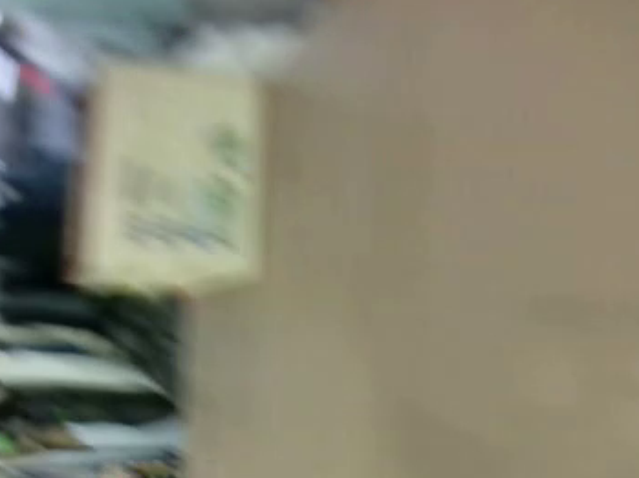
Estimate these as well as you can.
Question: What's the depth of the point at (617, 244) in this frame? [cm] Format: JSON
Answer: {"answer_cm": 29.2}

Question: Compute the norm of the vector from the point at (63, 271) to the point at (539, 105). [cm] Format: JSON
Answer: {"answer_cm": 175.7}

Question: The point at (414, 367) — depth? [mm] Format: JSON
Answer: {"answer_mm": 449}

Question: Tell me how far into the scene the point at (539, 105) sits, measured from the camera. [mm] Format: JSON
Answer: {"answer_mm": 352}

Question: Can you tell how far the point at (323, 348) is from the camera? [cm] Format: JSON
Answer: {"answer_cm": 59.6}

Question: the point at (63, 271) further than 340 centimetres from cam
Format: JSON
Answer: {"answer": false}

